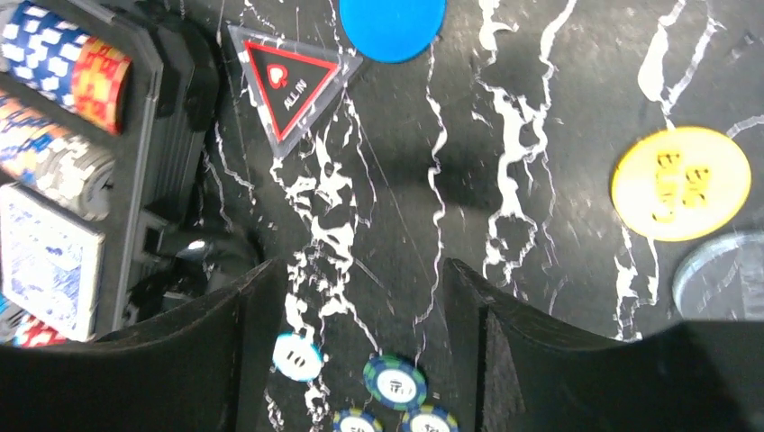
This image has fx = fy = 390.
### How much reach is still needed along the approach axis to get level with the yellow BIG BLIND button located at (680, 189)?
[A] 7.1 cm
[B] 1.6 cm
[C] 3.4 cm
C

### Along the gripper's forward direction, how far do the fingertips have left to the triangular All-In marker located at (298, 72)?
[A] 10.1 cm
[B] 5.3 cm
A

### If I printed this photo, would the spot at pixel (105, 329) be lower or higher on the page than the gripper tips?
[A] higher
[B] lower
B

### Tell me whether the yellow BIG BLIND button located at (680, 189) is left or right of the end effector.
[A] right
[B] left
A

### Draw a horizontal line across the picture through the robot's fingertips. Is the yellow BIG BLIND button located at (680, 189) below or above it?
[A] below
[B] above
B

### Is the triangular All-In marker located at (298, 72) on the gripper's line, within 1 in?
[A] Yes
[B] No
B

